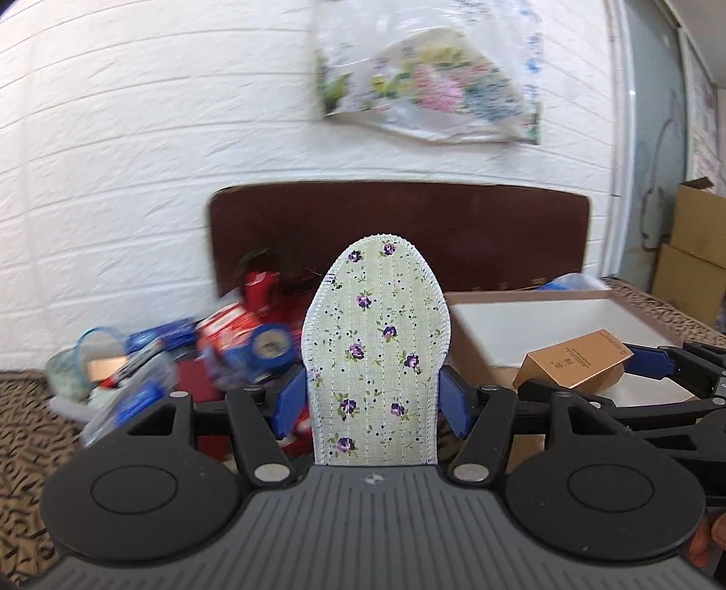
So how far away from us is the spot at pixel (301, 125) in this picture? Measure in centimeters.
45.2

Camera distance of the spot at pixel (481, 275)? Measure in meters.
0.654

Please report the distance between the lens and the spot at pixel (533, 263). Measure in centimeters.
70.5

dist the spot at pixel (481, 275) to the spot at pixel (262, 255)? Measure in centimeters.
41.9

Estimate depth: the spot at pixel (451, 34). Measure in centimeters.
38.9

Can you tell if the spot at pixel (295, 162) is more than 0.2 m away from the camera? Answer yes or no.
yes

